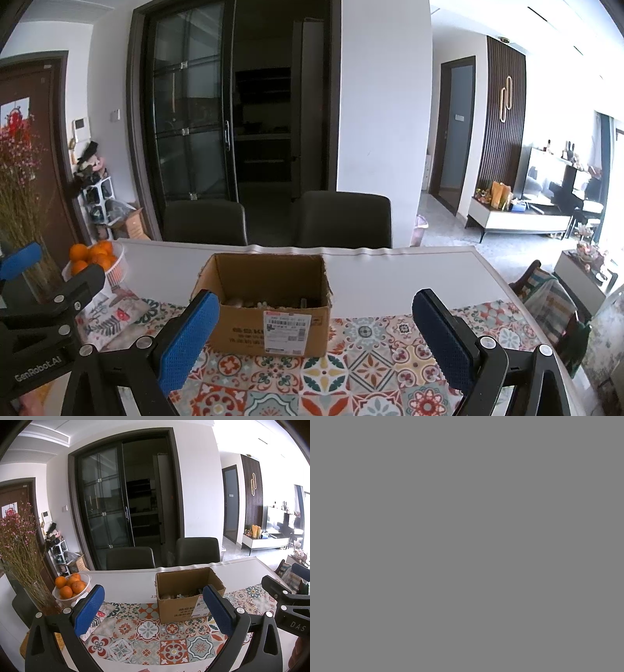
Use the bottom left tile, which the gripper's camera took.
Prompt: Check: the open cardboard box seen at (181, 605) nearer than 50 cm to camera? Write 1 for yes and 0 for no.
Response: 1

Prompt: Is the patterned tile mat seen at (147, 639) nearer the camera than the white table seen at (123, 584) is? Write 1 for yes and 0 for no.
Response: 1

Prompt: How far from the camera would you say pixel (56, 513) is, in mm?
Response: 1430 mm.

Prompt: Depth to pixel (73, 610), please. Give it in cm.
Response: 6.8 cm.

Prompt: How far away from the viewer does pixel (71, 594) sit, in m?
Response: 0.470 m.

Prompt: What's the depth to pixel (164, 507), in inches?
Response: 64.3 in.

